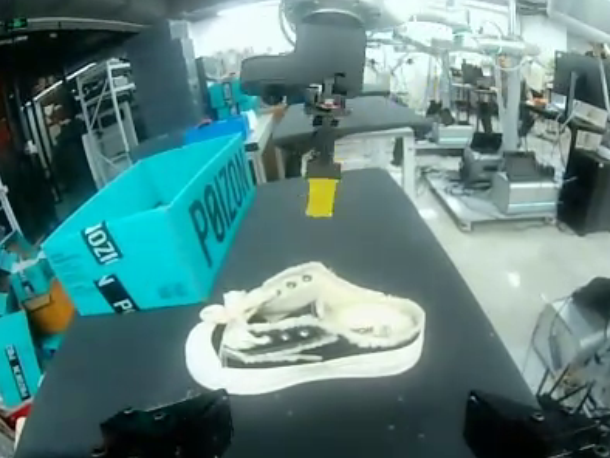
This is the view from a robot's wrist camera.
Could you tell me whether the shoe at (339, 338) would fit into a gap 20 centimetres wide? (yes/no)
yes
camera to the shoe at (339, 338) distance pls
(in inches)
about 12.1 inches
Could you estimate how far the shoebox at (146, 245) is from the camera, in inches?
about 14.8 inches
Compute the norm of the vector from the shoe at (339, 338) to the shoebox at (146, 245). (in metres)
about 0.284 metres
